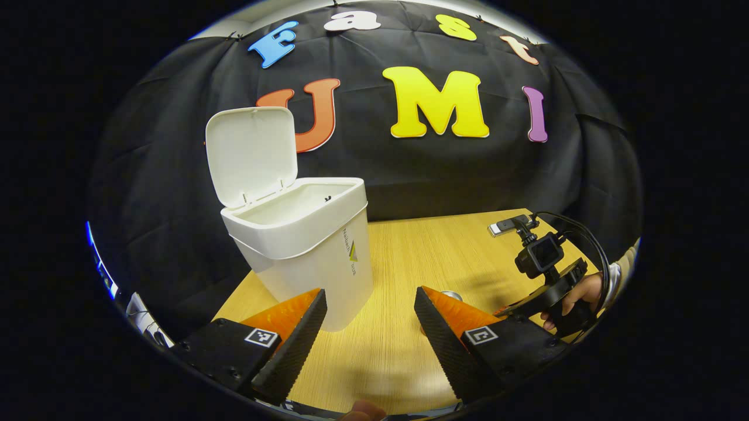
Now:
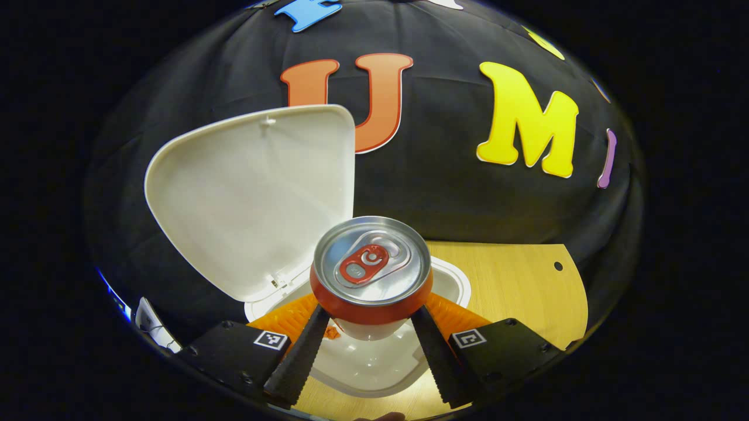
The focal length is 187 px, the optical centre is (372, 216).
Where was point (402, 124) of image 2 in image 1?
[337, 127]
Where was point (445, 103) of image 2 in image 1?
[362, 106]
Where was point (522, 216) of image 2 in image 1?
[456, 178]
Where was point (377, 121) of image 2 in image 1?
[320, 127]
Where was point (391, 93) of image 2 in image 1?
[327, 107]
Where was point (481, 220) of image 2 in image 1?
[418, 188]
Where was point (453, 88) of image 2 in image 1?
[366, 95]
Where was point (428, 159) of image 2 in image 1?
[359, 145]
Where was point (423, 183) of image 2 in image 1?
[360, 164]
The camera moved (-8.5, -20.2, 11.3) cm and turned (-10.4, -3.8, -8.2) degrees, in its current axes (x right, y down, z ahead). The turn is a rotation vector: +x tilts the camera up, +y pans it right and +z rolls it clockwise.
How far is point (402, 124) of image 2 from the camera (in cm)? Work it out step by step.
Same point in image 1: (337, 127)
Lens distortion: too large to triangulate
Estimated depth ≈ 33.3 cm
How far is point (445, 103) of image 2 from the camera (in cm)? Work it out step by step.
Same point in image 1: (362, 106)
Lens distortion: too large to triangulate
Estimated depth ≈ 28.5 cm
